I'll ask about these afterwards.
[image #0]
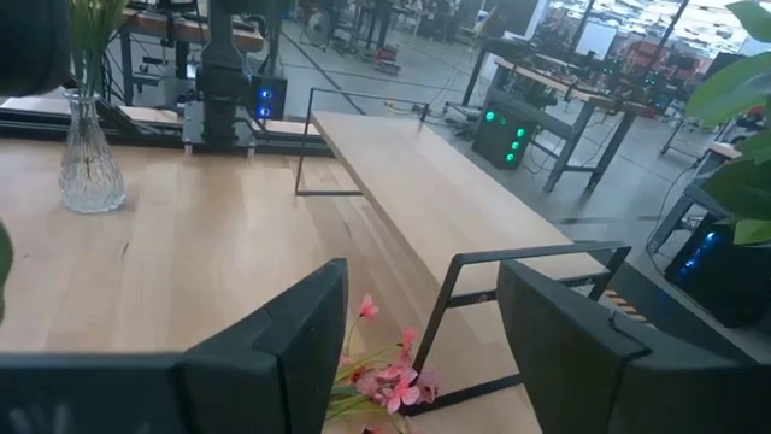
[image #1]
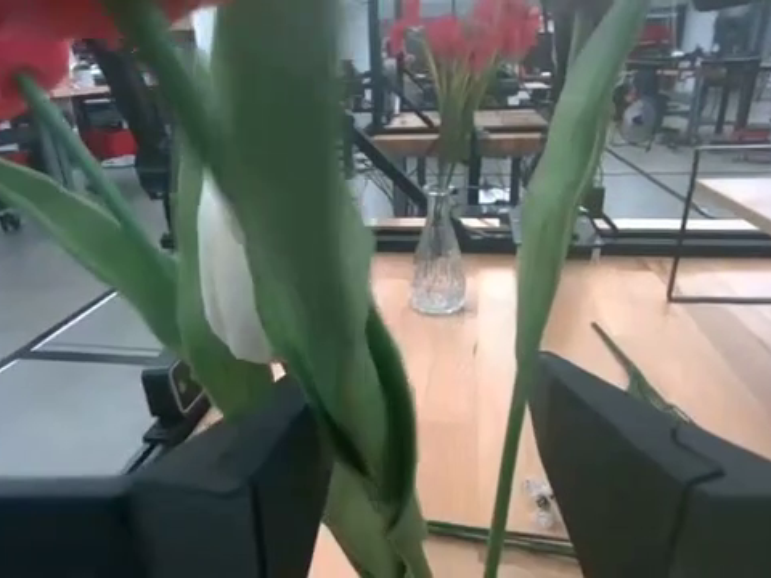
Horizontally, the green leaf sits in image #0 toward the right.
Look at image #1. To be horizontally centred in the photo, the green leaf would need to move right.
